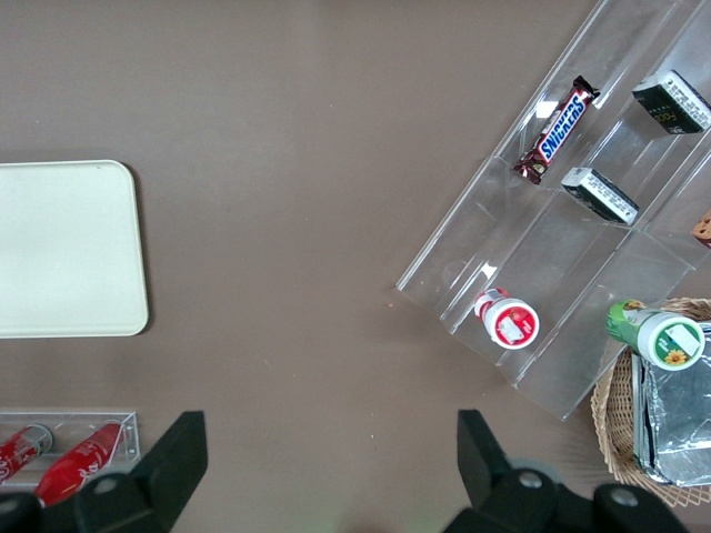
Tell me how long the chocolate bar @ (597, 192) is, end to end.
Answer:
The longest measurement of the chocolate bar @ (597, 192) is around 0.083 m.
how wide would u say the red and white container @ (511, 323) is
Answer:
The breadth of the red and white container @ (511, 323) is about 0.047 m.
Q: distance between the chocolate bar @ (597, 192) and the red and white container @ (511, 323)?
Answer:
The vector from the chocolate bar @ (597, 192) to the red and white container @ (511, 323) has a length of 0.167 m.
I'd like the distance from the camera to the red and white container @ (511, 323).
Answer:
Along the camera's viewing axis, the red and white container @ (511, 323) is 0.431 m out.
